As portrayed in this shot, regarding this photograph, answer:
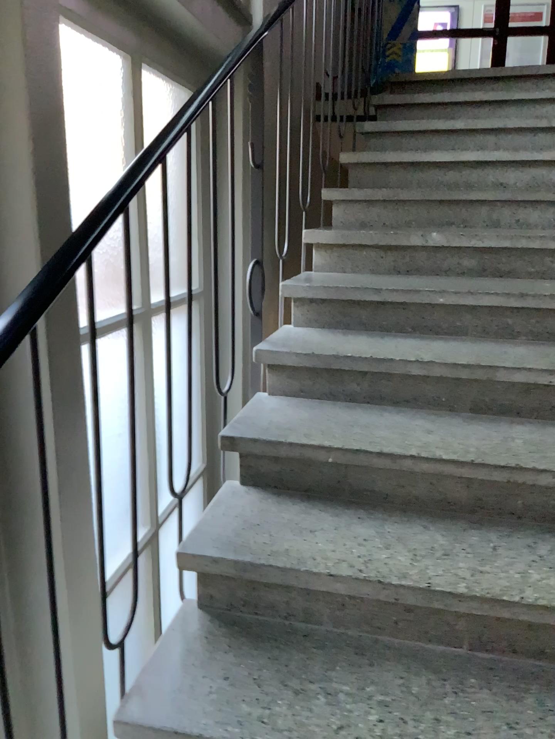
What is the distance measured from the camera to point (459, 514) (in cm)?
155

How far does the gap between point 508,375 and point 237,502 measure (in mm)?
848

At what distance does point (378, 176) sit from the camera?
112 inches

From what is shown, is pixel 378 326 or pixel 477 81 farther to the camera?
pixel 477 81

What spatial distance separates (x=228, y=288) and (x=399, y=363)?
4.17ft

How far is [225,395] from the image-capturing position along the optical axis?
9.92 feet

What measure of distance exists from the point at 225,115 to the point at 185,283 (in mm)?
808

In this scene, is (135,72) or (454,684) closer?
(454,684)

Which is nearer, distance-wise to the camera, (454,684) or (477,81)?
(454,684)

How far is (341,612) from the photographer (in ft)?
4.50

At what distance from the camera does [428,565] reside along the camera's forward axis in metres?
1.35

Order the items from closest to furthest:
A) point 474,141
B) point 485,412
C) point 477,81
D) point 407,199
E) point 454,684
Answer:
point 454,684
point 485,412
point 407,199
point 474,141
point 477,81

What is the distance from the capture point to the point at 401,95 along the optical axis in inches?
136

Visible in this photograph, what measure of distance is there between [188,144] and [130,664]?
6.39 feet

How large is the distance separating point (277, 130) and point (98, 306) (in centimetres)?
100

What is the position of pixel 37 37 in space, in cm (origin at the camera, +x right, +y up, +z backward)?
(-46, 62, -118)

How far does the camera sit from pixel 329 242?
2484 mm

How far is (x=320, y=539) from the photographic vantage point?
1.45 meters

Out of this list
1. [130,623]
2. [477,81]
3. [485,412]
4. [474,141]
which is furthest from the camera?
[477,81]

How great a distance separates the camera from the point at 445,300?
82.4 inches

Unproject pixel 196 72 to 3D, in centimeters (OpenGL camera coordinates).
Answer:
(-30, 109, -231)

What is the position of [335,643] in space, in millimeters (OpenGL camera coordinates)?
(128, -612, -1334)

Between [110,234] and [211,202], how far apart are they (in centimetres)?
113
